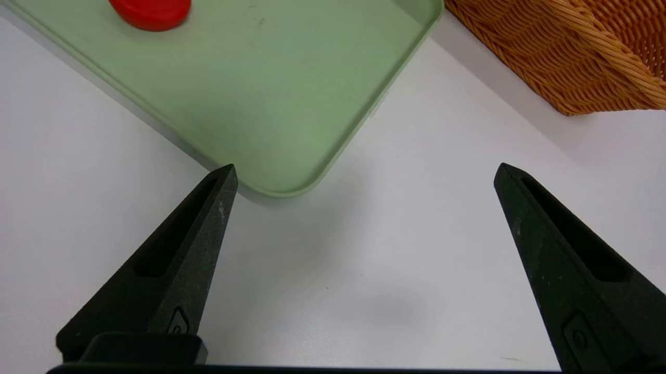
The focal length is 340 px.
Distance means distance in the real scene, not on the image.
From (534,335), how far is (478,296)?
5.7 centimetres

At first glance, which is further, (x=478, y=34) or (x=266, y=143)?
(x=478, y=34)

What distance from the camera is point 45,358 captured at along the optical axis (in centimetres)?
16.4

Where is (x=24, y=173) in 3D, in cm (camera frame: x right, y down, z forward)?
(-17.0, -0.9, 18.2)

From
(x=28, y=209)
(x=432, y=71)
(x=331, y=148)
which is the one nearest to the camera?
(x=28, y=209)

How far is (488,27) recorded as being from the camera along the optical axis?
1.051 ft

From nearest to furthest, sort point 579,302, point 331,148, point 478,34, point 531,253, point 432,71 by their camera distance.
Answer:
point 579,302 → point 531,253 → point 331,148 → point 432,71 → point 478,34

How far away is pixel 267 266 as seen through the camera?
0.210 m

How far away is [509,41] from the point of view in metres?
0.318

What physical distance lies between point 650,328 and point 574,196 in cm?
30.7

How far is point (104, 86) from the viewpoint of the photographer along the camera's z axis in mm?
208

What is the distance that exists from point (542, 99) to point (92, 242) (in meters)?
0.397

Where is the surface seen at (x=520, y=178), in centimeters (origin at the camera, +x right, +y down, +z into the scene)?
(5.7, -0.3, 10.3)

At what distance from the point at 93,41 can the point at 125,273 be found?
21.1 centimetres

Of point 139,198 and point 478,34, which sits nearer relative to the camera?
point 139,198

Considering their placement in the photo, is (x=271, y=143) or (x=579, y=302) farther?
(x=271, y=143)

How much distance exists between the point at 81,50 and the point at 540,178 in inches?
14.54

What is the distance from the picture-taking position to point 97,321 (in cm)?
5.9

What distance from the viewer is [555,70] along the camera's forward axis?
0.304 meters

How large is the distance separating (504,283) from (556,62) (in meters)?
0.200

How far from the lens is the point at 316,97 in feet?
0.830

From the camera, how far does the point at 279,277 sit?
21.1 cm

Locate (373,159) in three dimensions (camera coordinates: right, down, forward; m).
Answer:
(0.029, -0.023, 0.256)
